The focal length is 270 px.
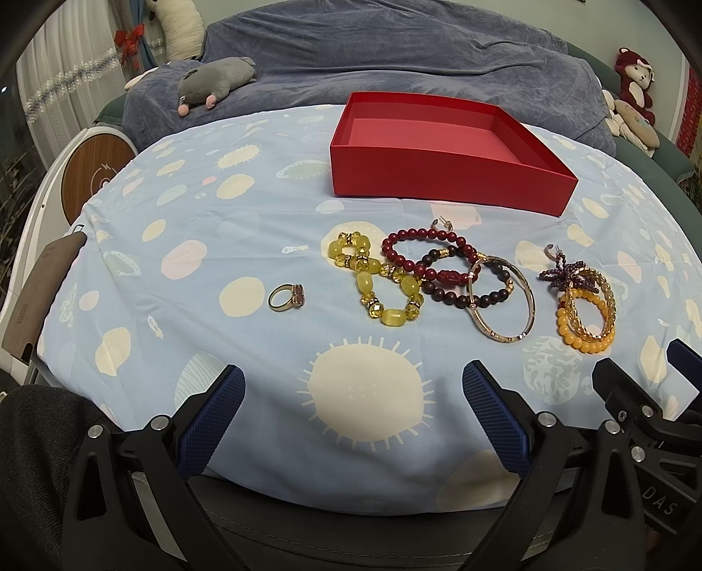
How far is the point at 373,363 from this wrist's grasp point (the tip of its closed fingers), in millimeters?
19

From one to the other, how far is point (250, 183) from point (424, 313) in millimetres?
225

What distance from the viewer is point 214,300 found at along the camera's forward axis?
0.17 m

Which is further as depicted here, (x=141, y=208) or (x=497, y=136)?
(x=497, y=136)

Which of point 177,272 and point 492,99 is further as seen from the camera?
point 492,99

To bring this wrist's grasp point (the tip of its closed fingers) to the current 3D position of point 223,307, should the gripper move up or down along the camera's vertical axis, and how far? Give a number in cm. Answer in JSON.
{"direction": "up", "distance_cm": 2.0}

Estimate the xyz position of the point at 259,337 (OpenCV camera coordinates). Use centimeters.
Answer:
(-5.6, 3.1, 15.5)

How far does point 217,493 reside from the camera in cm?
10.0

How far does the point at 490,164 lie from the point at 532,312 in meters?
0.12

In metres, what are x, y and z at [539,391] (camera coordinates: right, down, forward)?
(0.110, 0.062, 0.122)

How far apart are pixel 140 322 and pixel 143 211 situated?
0.20 metres

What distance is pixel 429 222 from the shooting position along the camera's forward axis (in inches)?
8.27

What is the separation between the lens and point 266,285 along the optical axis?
0.18 meters

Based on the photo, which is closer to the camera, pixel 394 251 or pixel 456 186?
pixel 394 251

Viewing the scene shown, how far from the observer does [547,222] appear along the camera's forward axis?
0.21 m

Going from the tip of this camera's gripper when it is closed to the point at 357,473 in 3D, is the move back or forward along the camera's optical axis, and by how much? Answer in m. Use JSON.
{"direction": "back", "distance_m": 0.024}

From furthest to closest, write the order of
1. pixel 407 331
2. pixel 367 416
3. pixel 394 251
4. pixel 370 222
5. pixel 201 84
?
pixel 201 84 → pixel 370 222 → pixel 394 251 → pixel 407 331 → pixel 367 416

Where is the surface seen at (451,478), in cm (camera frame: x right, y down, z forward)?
(4.8, 9.4, 10.0)

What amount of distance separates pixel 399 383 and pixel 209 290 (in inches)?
5.68

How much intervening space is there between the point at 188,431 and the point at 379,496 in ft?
0.30

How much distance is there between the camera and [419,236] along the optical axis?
0.20m

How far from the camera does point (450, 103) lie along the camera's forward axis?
335mm

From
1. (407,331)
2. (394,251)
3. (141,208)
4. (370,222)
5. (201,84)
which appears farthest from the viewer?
(201,84)

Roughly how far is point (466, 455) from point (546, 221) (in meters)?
0.23

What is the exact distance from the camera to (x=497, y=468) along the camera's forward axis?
0.326 ft

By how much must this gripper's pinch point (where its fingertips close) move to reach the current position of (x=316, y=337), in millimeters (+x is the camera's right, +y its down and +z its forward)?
(-20, -5, 23)

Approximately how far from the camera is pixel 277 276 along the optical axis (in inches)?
7.18
